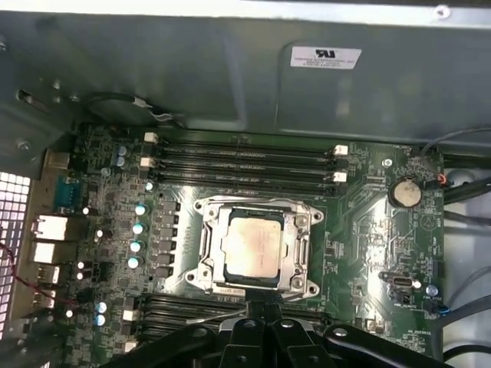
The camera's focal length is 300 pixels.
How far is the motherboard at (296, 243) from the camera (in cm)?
23.9
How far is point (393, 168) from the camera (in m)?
0.24
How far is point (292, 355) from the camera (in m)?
0.09
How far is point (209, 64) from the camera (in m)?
0.16
